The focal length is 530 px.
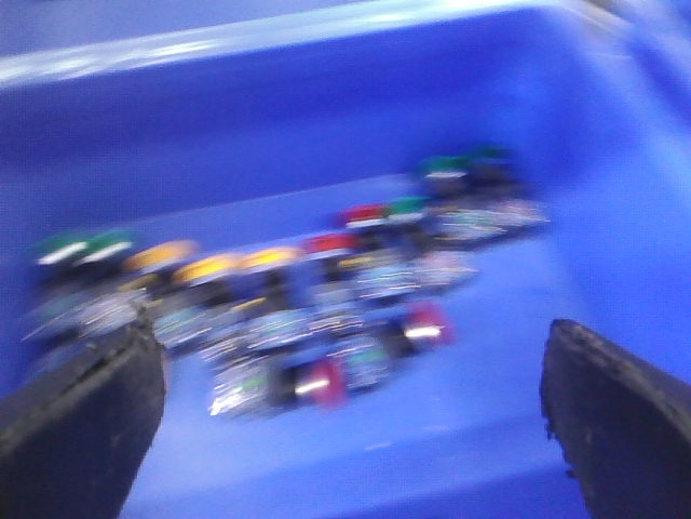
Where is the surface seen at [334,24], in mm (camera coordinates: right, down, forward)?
(-8, -132, 333)

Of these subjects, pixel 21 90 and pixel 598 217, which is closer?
pixel 21 90

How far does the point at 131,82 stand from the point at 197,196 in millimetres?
124

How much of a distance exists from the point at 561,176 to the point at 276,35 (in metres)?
0.224

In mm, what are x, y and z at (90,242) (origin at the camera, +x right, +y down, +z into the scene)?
(-189, 5, 394)

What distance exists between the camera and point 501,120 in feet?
1.416

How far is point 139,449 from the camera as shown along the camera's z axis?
0.092 m

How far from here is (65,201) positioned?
0.396 m

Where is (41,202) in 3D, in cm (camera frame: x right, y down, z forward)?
(-22.3, -2.4, 39.0)

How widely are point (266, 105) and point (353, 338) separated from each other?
0.565 ft

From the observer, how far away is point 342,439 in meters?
0.361

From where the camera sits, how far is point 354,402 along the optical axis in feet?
1.223

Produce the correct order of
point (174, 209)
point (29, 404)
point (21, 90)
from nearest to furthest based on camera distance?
point (29, 404) → point (21, 90) → point (174, 209)

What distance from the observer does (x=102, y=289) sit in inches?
14.93

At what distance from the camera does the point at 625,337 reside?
1.237 feet

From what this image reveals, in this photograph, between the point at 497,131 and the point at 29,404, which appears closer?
the point at 29,404

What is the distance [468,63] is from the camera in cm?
37.3

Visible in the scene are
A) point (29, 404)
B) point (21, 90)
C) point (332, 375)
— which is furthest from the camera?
point (332, 375)

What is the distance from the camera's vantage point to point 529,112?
1.330 feet

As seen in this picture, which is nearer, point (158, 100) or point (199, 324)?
point (158, 100)

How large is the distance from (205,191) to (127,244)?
0.234 ft

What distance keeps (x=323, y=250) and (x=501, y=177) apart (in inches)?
6.39

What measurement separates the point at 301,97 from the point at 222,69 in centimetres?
5.8
